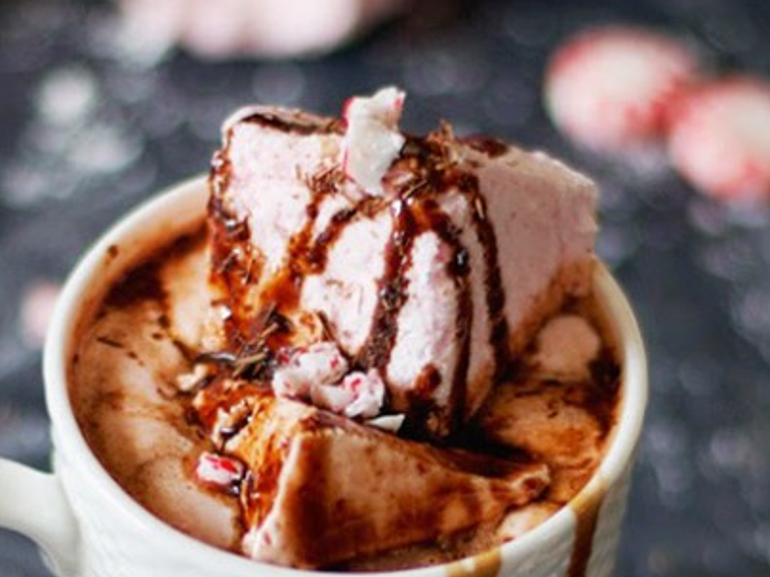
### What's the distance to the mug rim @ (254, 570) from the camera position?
0.409 m

